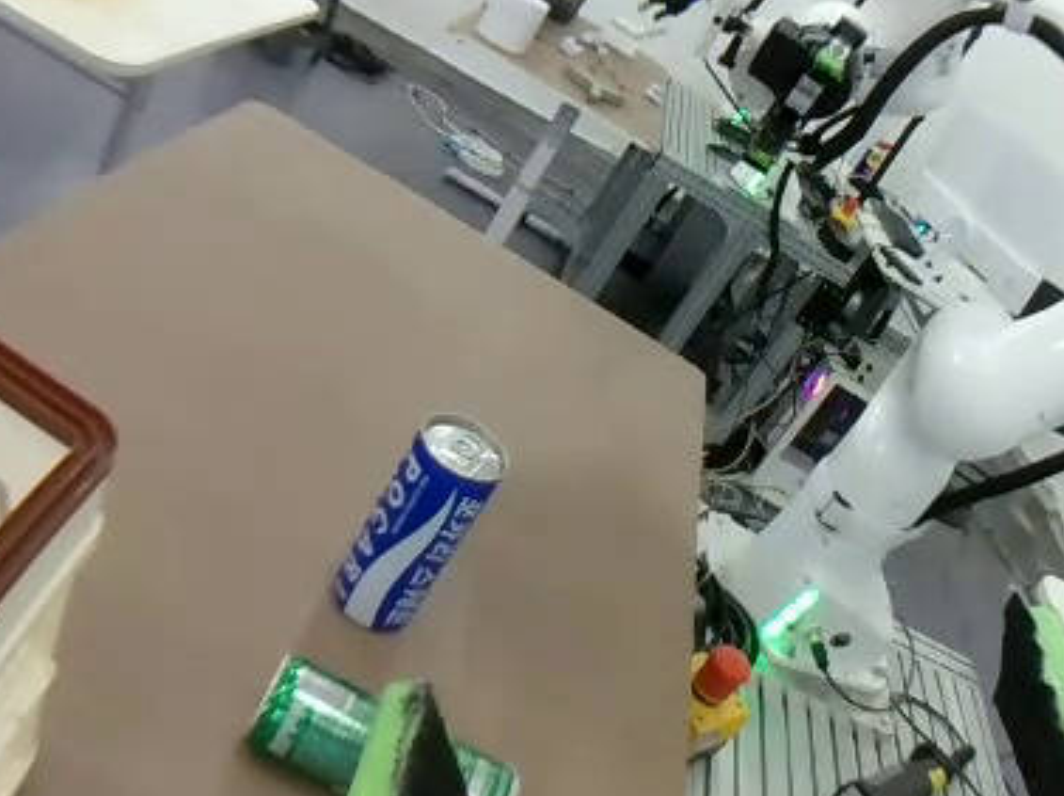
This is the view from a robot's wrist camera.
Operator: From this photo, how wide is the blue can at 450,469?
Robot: 4.8 centimetres
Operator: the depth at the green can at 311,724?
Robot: 44.2 centimetres
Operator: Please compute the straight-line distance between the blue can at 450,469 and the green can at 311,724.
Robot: 14.7 centimetres
